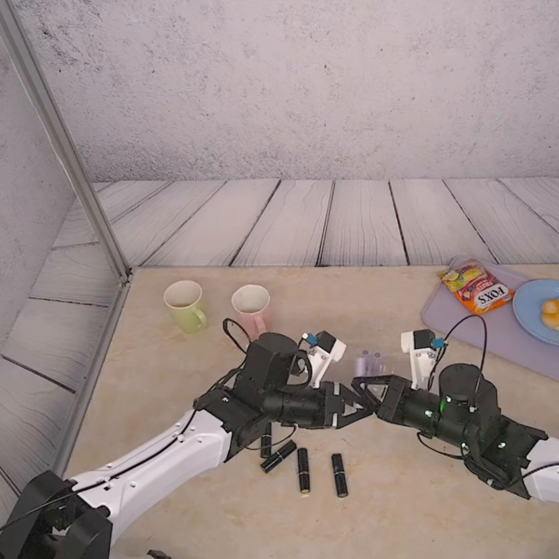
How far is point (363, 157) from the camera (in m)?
1.038
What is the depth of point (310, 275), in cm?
123.4
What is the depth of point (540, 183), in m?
1.083
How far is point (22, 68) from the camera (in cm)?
86.1
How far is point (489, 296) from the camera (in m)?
1.132
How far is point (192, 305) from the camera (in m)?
1.037
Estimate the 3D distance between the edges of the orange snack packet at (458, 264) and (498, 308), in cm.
14.4
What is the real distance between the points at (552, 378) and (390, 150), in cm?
59.0
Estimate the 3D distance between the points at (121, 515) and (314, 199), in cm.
81.0
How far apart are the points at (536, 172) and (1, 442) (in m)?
1.159
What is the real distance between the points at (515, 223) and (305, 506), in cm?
80.8
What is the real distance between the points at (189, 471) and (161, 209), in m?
0.757
